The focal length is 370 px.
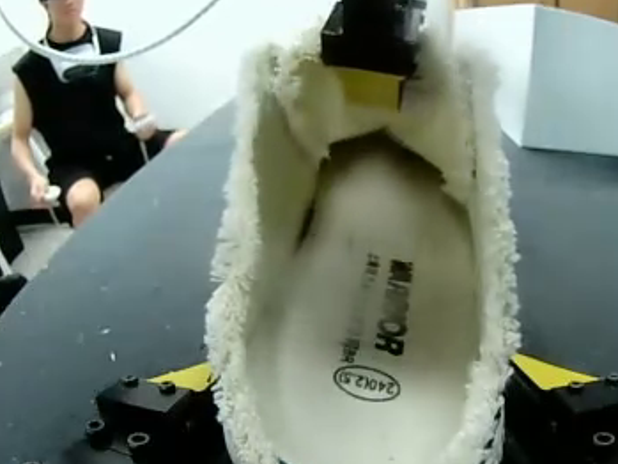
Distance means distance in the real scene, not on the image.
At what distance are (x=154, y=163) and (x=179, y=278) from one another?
0.700 feet

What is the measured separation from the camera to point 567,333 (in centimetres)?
12.3

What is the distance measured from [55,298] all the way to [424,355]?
196mm

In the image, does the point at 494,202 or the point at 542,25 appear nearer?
the point at 494,202

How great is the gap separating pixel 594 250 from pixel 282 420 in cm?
19.1

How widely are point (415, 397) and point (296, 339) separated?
37mm

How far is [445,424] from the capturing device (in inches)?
2.90

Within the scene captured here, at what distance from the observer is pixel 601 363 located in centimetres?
10.6

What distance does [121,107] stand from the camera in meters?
1.200

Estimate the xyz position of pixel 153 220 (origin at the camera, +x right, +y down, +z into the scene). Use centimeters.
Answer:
(-10.8, -0.8, 24.4)

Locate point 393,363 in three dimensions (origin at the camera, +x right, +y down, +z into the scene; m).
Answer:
(0.022, 0.036, 0.096)

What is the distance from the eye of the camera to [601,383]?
6.2cm

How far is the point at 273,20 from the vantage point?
4.470 feet

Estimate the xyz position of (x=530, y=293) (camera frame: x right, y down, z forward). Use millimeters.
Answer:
(100, 29, 148)

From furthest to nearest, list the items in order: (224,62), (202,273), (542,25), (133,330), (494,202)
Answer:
(224,62)
(542,25)
(202,273)
(133,330)
(494,202)

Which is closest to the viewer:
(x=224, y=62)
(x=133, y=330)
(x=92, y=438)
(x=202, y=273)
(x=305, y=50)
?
(x=92, y=438)

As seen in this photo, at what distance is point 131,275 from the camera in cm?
19.1

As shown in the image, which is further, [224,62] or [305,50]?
[224,62]

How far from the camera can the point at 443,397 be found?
0.082 m

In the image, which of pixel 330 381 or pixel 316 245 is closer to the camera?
pixel 330 381

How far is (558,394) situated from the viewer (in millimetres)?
64

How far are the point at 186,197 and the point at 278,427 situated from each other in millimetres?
224

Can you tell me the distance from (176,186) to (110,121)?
1.127 m
